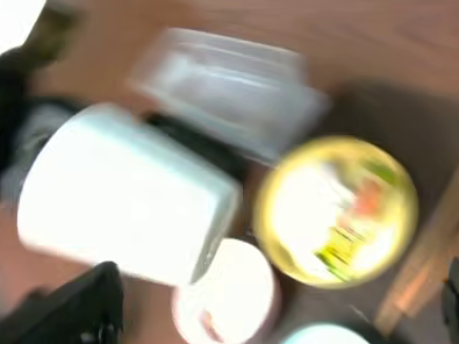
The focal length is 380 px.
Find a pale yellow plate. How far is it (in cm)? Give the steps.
Pixel: (328, 149)
Endpoints: (280, 269), (390, 158)
Span in the image = sqrt((390 - 280)**2 + (269 - 158)**2) = 156 px
True span ~ 18.4 cm
Depth = focal length * true span / span in the image = 380 * 18.4 / 156 = 44.8 cm
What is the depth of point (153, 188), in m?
0.173
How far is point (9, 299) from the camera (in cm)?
65.3
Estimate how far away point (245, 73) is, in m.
0.643
